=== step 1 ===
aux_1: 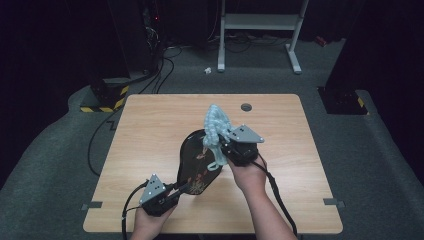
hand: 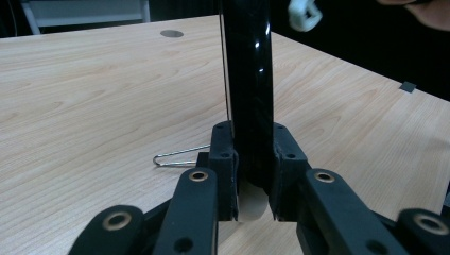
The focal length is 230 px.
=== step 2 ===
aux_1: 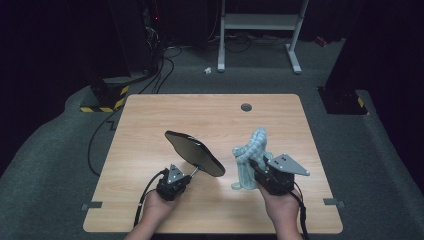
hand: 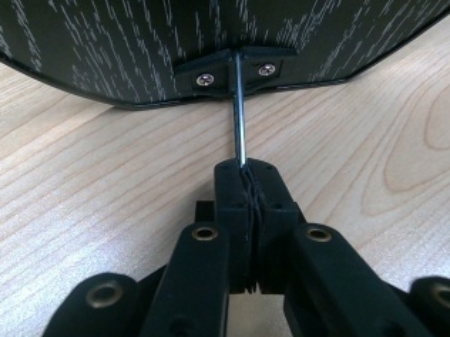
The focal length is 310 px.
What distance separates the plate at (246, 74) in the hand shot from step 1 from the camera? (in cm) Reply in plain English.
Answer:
Measured from the camera, the plate at (246, 74) in the hand shot from step 1 is 7.3 centimeters away.
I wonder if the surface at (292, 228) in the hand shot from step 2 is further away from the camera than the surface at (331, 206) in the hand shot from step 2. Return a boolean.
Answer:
False
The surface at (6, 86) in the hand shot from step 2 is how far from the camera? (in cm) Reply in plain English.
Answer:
The estimated depth of the surface at (6, 86) in the hand shot from step 2 from the camera is 14.3 centimeters.
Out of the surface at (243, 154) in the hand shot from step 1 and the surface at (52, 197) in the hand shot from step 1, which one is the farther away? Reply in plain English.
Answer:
Between the surface at (52, 197) in the hand shot from step 1 and the surface at (243, 154) in the hand shot from step 1, the one that lies farther from the camera is the surface at (52, 197) in the hand shot from step 1.
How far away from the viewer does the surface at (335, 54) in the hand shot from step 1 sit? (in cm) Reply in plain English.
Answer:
In camera coordinates, the surface at (335, 54) in the hand shot from step 1 has a depth of 62.9 centimeters.
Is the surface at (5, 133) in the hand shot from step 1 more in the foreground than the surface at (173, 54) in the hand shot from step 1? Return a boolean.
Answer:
True
